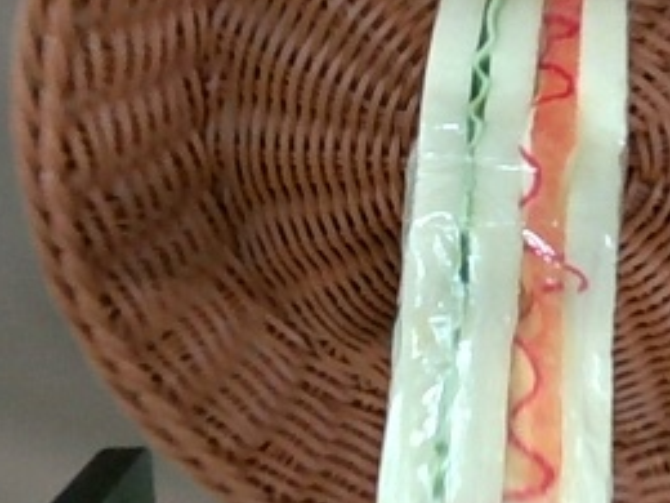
What's the camera's distance to point (186, 359), in meters?
Answer:
Approximately 0.325 metres.
I'd like to know which is nearer the camera: point (526, 442) or point (235, 135).
Answer:
Point (526, 442).
How far away does point (593, 68) sit from the point where this was shot, in meters?
Answer:
Approximately 0.234 metres.
How much more distant than point (563, 318) is point (140, 207), in meters?
Answer:
Approximately 0.086 metres.
I want to know how far point (570, 266) is from the camera. Use meters.
Answer:
Approximately 0.226 metres.
How far would I have to move to get from point (140, 207) to point (235, 135) in a straight line, in meters?
Answer:
Approximately 0.035 metres.
What's the as-the-crow-flies distance from point (186, 359) to point (593, 68), in meters?
Answer:
Approximately 0.159 metres.
